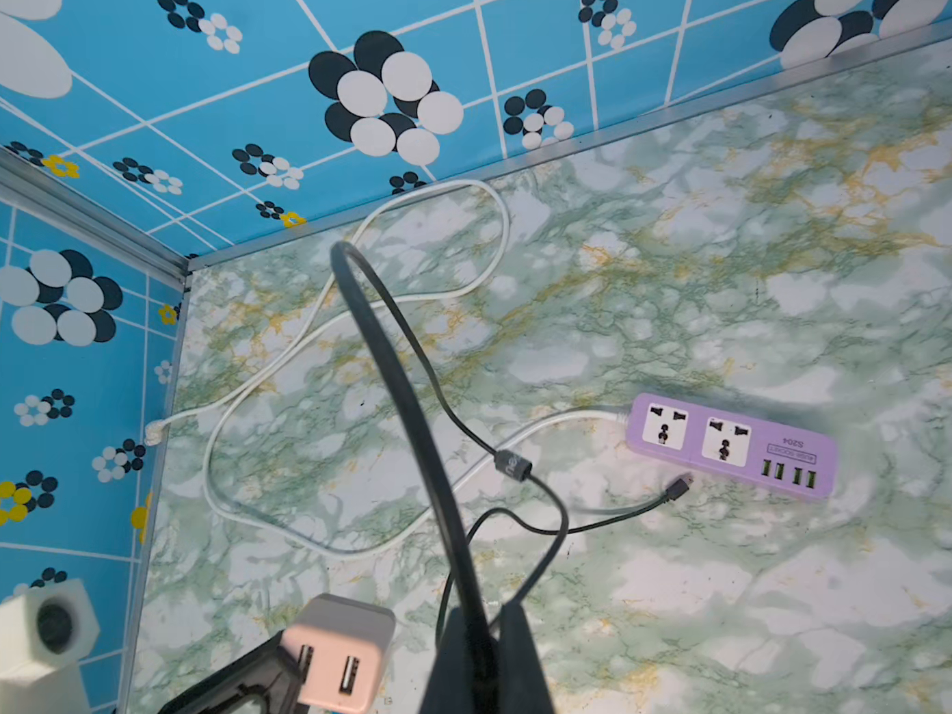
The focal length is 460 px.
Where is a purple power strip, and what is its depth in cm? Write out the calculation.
Location: (765, 453)
Edge pixels: (725, 474), (741, 415)
Apparent size = √((741 - 725)² + (474 - 415)²) = 61 px
Real size ≈ 4.9 cm
Distance = focal length × real size / apparent size = 460 × 4.9 / 61 = 37.0 cm
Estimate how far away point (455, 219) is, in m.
0.590
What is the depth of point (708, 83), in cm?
53.1
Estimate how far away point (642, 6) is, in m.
0.455
